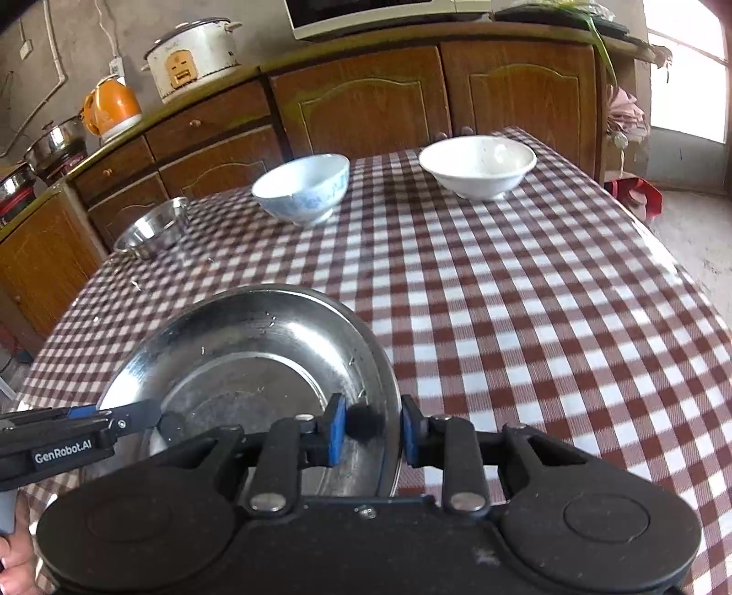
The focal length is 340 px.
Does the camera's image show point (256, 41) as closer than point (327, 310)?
No

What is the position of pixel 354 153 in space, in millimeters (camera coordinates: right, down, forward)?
(-29, -380, 711)

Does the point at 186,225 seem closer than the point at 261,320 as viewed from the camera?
No

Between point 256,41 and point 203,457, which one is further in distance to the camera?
point 256,41

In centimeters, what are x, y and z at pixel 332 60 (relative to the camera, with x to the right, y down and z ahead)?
(-7.3, -54.6, 55.9)

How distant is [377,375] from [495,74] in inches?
28.69

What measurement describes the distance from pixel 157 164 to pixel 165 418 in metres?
0.872

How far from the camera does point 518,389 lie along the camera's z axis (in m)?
0.202

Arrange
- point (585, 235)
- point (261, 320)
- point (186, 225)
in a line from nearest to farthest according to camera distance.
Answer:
point (261, 320), point (585, 235), point (186, 225)

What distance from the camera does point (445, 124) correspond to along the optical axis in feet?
2.110

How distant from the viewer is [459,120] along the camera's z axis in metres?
0.634

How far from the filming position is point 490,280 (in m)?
0.281

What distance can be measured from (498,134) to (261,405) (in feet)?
2.105

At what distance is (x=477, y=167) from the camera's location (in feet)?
1.409

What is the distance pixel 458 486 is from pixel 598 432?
6.46 inches

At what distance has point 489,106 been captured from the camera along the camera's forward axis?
0.601 meters

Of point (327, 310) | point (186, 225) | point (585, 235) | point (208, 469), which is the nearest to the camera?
point (208, 469)

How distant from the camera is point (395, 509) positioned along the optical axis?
0.055 m

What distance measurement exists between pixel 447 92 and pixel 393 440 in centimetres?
72.9

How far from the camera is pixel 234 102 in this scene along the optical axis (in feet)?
2.082

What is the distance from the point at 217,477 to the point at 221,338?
0.155 meters

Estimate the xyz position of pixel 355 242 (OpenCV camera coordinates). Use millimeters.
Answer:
(-13, -87, 375)

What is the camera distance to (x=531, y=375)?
206mm
